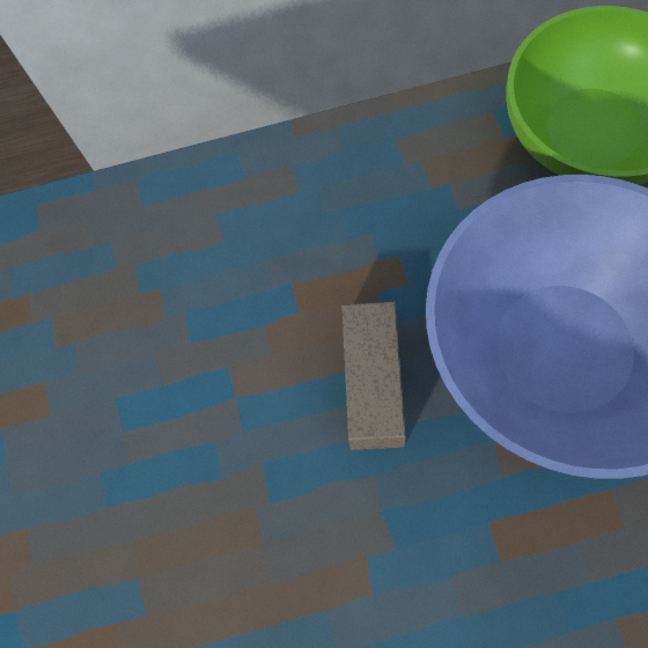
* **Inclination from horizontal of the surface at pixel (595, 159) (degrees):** 0
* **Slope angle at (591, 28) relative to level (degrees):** 73
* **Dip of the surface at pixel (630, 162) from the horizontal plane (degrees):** 30
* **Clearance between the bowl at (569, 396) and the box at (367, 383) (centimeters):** 2.7
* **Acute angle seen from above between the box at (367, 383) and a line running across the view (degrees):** 88
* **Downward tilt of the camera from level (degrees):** 69
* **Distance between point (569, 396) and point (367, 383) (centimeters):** 12.5
